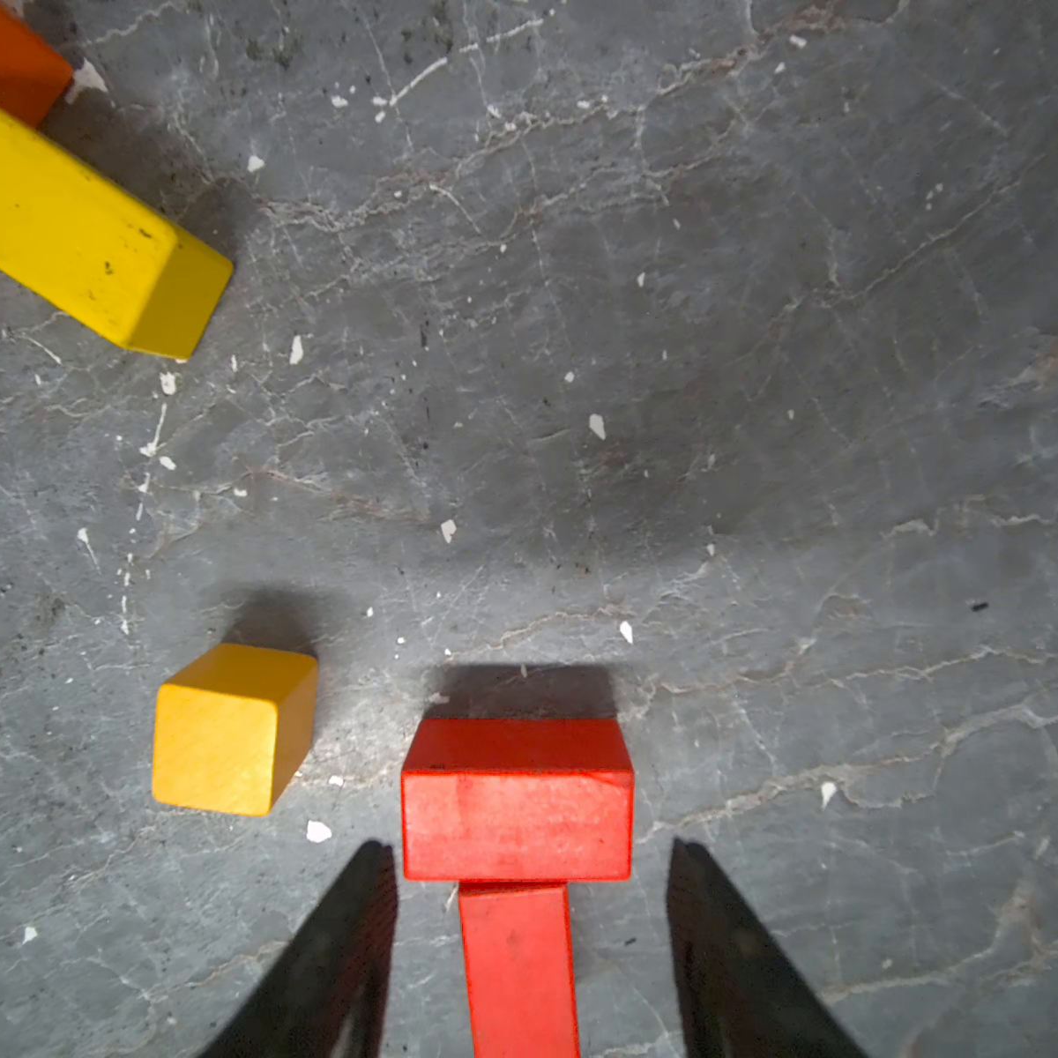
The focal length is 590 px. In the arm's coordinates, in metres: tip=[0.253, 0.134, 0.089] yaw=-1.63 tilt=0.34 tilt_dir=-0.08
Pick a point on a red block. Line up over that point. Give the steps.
Red block: at (514, 791)
Going straight down, the gripper lands at: (548, 675)
Offset right in the image ≈ -0.008 m
Offset up in the image ≈ -0.019 m
Image right, in the arm's axes = (cos(yaw), sin(yaw)) = (cos(-1.63), sin(-1.63)) = (-0.059, -0.998)
Image up, in the arm's axes = (-sin(yaw), cos(yaw)) = (0.998, -0.059)
Move = offset right · image right + offset up · image up = -0.008 · (-0.059, -0.998) + (-0.019) · (0.998, -0.059) = (-0.018, 0.009) m
Goal = tip + move = (0.253, 0.134) + (-0.018, 0.009) = (0.235, 0.143) m
Length of the move = √((-0.018)² + 0.009²) = 0.02012 m
Lined up before moving (within 0.02 m)? 0.02012 ≥ 0.02, so no
